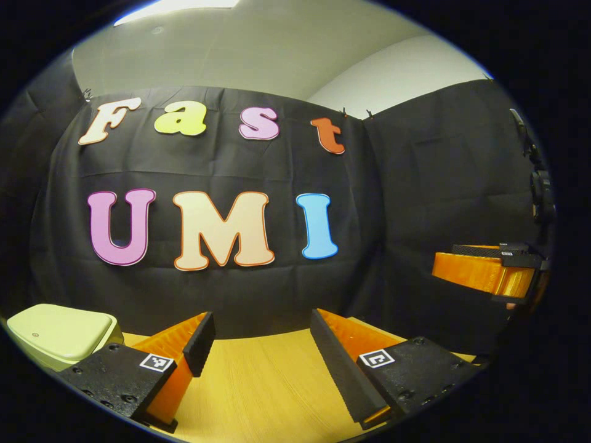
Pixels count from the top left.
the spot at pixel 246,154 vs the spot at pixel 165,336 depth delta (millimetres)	630
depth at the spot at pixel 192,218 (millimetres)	580
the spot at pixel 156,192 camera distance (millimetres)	534
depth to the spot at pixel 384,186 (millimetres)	912
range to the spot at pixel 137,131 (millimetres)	515
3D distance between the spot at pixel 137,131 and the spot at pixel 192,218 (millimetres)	492
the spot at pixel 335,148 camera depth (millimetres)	906
